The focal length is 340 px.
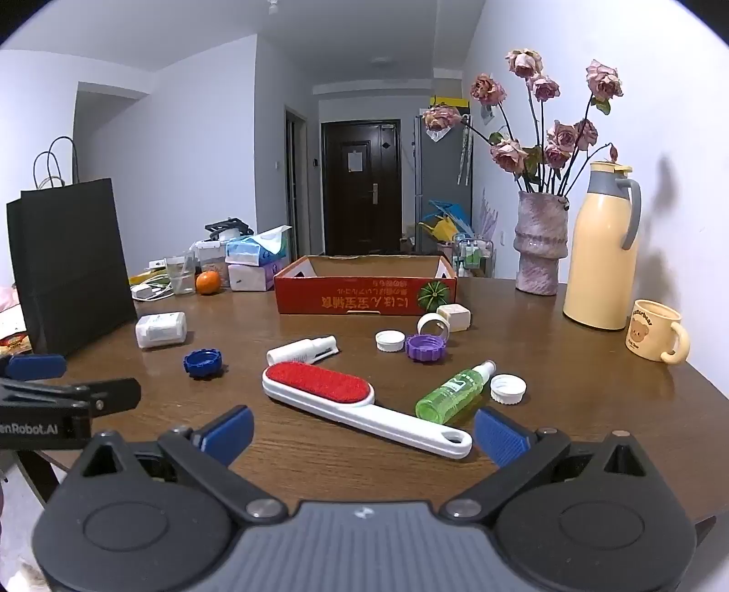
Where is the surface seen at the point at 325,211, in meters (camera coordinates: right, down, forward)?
(-0.623, -1.775, 4.927)

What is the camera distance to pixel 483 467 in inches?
10.24

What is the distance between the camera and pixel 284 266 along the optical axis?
0.888 meters

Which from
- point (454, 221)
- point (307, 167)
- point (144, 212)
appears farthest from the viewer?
point (307, 167)

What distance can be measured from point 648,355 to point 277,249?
0.801 m

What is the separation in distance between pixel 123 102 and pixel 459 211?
389.6 centimetres

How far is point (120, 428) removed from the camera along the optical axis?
29.4 cm

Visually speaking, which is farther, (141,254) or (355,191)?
(355,191)

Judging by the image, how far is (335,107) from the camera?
4.259 m

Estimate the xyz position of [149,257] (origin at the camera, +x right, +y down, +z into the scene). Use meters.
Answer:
(-2.347, -0.774, 3.085)

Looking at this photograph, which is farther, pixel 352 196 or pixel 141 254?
pixel 352 196

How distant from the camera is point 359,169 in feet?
15.196

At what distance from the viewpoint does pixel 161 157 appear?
2.679 meters

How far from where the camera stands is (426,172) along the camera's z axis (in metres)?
2.987

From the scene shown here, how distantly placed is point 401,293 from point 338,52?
3872 mm

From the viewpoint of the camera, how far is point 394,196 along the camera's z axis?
4.734 meters

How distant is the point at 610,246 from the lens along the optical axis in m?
0.471

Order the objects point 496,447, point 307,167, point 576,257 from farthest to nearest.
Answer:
1. point 307,167
2. point 576,257
3. point 496,447

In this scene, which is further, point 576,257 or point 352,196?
point 352,196

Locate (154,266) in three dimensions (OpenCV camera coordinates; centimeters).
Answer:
(-62.5, -18.4, 85.2)

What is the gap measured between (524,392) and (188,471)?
0.347 metres

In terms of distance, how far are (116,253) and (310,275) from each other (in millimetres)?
462

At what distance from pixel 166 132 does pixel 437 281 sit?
11.532 ft
